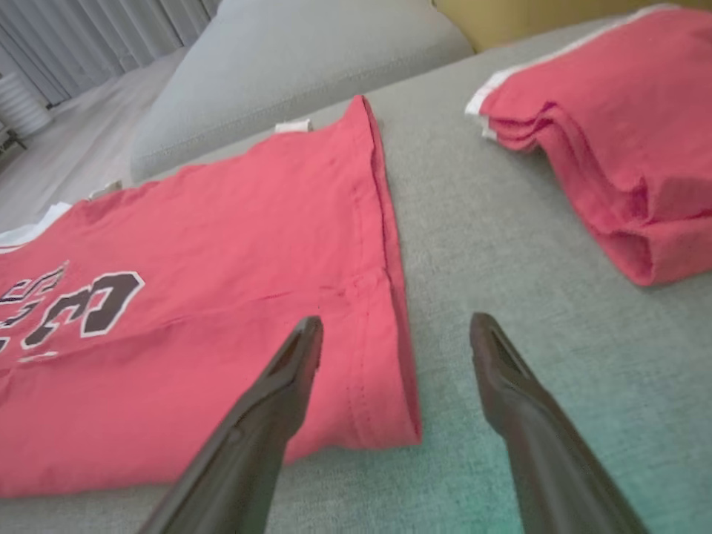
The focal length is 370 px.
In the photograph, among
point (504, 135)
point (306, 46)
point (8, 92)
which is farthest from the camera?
point (8, 92)

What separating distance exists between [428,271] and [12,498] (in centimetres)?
20.9

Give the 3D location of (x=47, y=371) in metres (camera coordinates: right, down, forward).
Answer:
(-0.161, 0.055, 0.197)

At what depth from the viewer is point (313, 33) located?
626 mm

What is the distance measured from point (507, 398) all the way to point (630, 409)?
65mm

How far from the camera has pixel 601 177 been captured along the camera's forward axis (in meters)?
0.144

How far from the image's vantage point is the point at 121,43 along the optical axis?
3.216m

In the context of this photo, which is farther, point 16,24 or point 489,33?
point 16,24

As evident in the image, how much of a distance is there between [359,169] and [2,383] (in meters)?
0.232

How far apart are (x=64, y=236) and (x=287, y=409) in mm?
322

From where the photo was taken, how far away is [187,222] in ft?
0.848

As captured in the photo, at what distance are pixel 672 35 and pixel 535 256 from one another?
125 millimetres

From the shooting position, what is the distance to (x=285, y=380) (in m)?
0.083

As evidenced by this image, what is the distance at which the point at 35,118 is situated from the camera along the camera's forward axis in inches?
110.32

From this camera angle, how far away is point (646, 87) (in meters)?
0.137

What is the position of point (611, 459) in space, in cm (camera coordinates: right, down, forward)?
(7.8, 5.9, 9.9)

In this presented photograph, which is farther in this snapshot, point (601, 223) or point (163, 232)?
point (163, 232)

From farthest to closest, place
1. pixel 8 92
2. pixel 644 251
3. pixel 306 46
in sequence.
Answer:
pixel 8 92 > pixel 306 46 > pixel 644 251

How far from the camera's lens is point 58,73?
3306mm

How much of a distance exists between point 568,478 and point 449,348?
0.082m

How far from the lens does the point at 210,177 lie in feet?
0.974

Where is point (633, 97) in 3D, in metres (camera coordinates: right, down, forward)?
(0.109, -0.067, 0.137)

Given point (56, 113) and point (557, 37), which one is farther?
point (56, 113)
